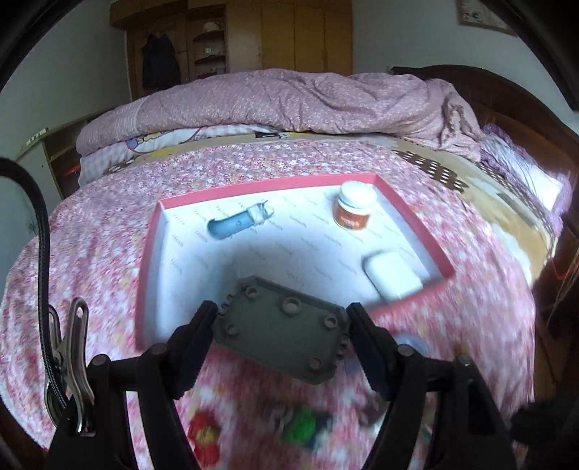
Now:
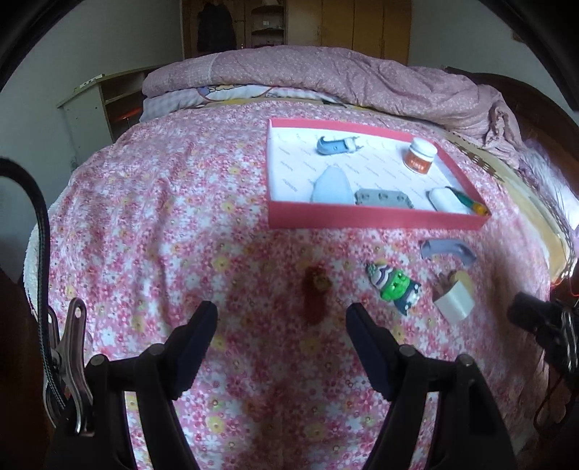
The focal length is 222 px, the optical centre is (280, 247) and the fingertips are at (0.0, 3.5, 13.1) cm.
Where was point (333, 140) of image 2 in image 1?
[236, 212]
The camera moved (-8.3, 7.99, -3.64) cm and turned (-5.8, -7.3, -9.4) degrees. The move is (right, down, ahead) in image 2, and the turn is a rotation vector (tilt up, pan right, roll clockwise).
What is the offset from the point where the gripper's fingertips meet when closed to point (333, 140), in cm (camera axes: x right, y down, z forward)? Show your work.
Same point in image 1: (236, 212)
Lens distortion: too large to triangulate
Estimated depth: about 29.0 cm
Right of the camera: about 7.8 cm
Down from the camera: about -15.6 cm
From the fingertips = (right, down, depth) - fingertips = (7.8, -15.6, 29.0) - (0.0, 3.5, 13.1) = (7.8, -19.1, 15.9) cm
Between the fingers? no
